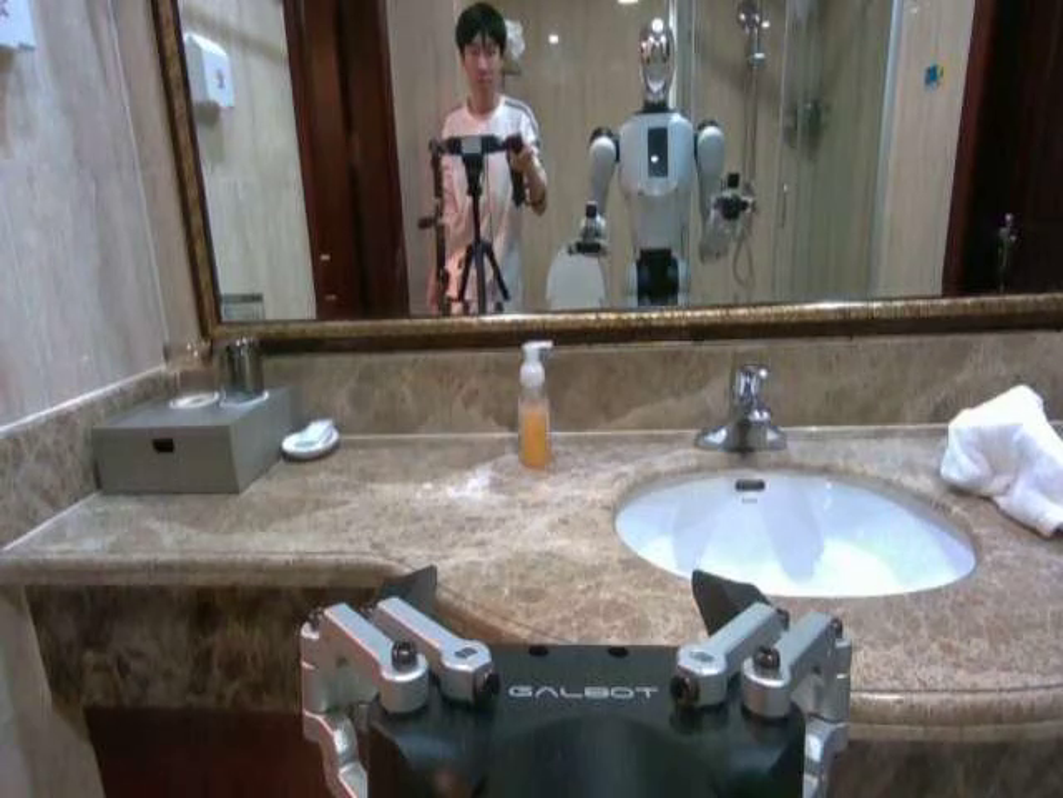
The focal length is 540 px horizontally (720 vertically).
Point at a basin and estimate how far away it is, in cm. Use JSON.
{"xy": [794, 532], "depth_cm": 75.4}
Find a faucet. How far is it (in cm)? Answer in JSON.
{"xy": [748, 431], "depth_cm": 84.7}
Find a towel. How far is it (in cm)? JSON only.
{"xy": [1005, 449], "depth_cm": 68.6}
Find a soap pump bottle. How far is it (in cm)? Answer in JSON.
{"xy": [533, 406], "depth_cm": 85.5}
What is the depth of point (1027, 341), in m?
0.855
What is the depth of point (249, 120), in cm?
129.9
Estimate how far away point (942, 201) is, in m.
1.988
